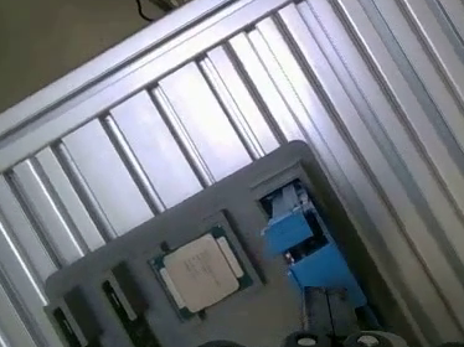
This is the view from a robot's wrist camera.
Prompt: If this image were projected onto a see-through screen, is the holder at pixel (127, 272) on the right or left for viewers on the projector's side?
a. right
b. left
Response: b

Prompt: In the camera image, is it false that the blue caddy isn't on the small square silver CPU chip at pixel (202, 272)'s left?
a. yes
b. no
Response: b

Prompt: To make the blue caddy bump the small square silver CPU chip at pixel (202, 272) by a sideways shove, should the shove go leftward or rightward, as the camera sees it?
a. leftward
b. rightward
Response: a

